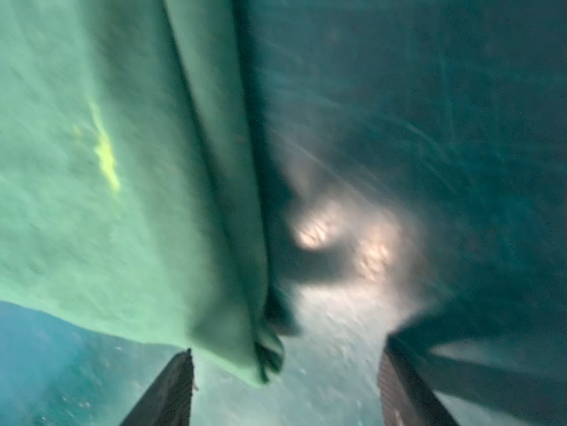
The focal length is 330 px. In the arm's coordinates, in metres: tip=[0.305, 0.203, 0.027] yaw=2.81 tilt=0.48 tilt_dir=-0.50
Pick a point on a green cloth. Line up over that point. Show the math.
Green cloth: at (23, 81)
Where the gripper would land: (296, 338)
Error right in the picture ~ -0.072 m
Error up in the picture ~ 0.072 m
Picture right, in the arm's axes = (cos(yaw), sin(yaw)) = (cos(2.81), sin(2.81)) = (-0.946, 0.326)
Picture up, in the arm's axes = (-sin(yaw), cos(yaw)) = (-0.326, -0.946)
Move = error right * picture right + error up * picture up = -0.072 * (-0.946, 0.326) + 0.072 * (-0.326, -0.946) = (0.045, -0.092) m
Target = tip + move = (0.305, 0.203) + (0.045, -0.092) = (0.350, 0.111) m
Length of the move = sqrt(0.045**2 + (-0.092)**2) = 0.102 m
Lined up to begin with (within 0.02 m)? 0.102 >= 0.02, so no
